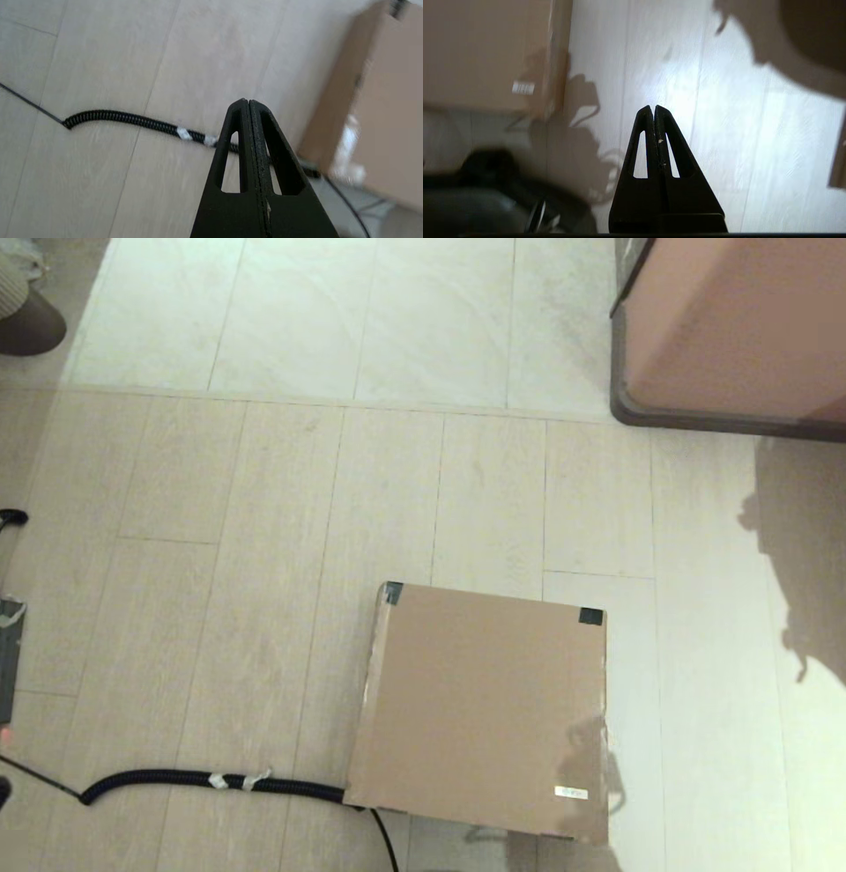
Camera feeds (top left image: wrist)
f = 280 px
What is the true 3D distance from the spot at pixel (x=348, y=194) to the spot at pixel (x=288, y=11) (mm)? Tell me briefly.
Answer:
Around 392 millimeters.
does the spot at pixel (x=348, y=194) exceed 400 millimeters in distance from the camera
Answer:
Yes.
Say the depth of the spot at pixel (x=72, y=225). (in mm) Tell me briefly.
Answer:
Around 604 millimeters.
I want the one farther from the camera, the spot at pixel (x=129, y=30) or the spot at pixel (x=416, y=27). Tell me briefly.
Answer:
The spot at pixel (x=129, y=30).
